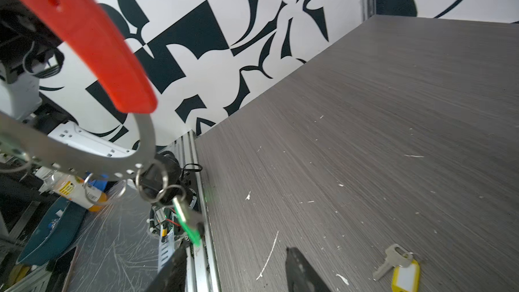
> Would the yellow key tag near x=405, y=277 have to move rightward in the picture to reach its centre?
No.
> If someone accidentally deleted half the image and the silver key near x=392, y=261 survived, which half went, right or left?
Left.
